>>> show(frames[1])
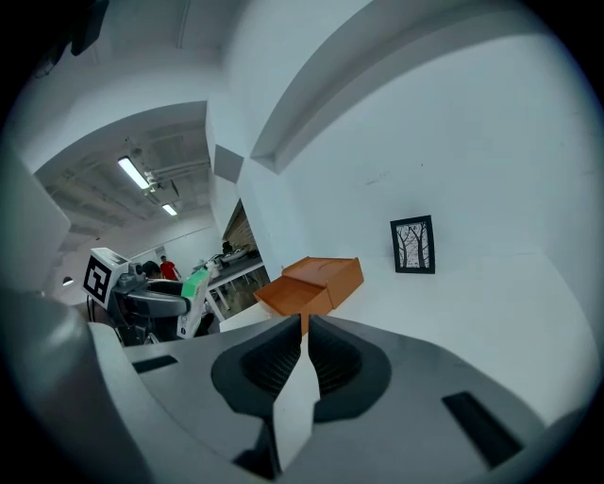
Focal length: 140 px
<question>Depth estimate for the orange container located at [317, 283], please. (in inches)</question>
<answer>I'd say 14.4 in.</answer>
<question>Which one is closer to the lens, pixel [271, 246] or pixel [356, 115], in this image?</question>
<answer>Pixel [356, 115] is the nearer one.</answer>
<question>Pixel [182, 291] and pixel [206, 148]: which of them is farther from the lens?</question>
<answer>It's pixel [206, 148].</answer>
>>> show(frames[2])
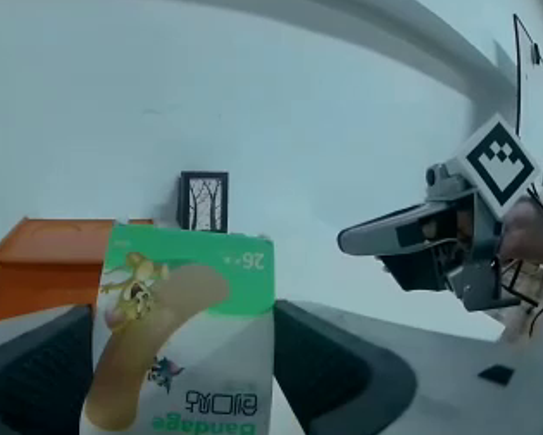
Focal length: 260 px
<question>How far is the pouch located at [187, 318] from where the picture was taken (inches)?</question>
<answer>3.6 in, roughly.</answer>
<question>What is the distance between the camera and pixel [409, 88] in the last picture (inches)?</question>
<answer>Approximately 41.6 in.</answer>
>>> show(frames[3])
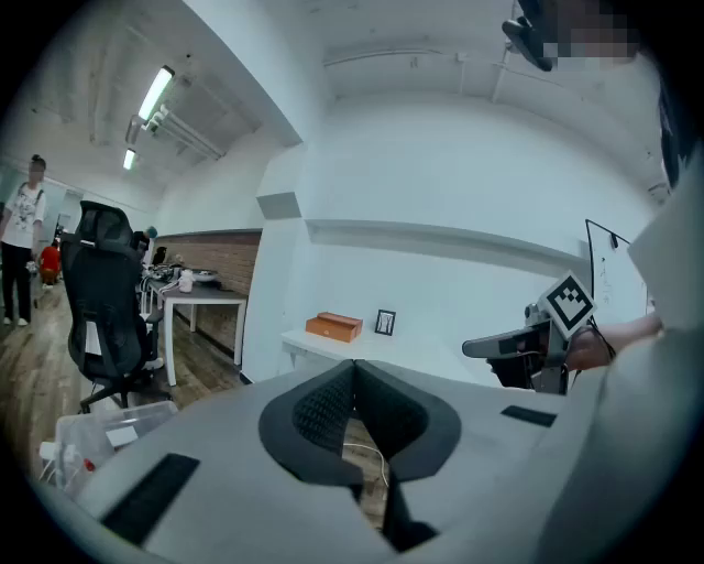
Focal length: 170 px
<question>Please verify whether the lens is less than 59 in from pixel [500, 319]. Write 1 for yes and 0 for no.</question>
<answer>1</answer>
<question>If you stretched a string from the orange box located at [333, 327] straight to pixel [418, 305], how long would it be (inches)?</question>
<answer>That's roughly 25.9 in.</answer>
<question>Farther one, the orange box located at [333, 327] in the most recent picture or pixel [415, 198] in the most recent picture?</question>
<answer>I think pixel [415, 198] in the most recent picture.</answer>
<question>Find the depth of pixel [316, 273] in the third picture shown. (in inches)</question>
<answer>Approximately 54.4 in.</answer>
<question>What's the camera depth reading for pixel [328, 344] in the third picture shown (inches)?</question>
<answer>28.1 in.</answer>
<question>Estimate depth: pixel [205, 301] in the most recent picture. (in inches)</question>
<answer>Roughly 44.3 in.</answer>
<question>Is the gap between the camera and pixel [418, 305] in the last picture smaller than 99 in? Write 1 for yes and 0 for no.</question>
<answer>1</answer>
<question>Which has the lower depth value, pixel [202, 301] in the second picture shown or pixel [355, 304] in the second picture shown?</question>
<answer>Pixel [202, 301] in the second picture shown is nearer.</answer>
